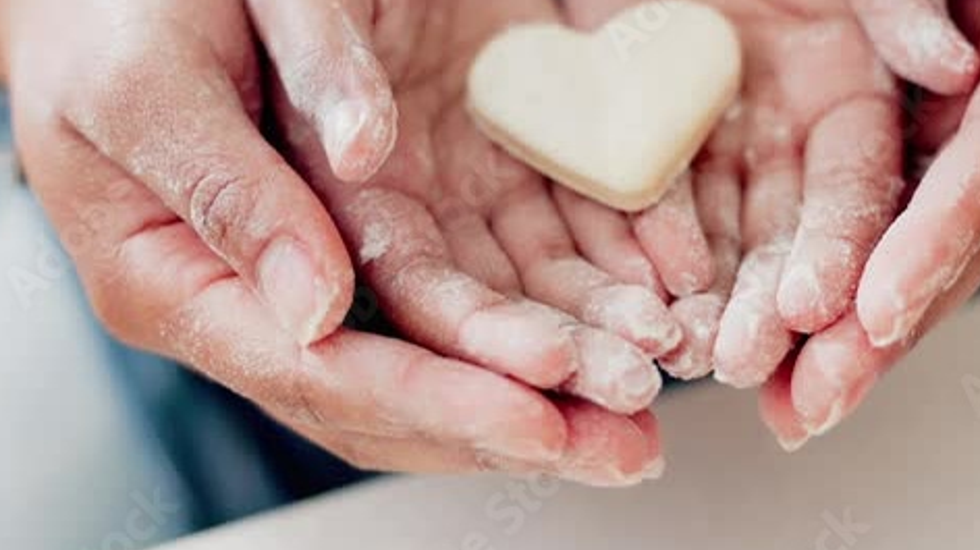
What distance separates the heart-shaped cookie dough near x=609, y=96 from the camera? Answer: 0.432 meters
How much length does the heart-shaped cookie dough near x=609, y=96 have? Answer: 0.047 meters
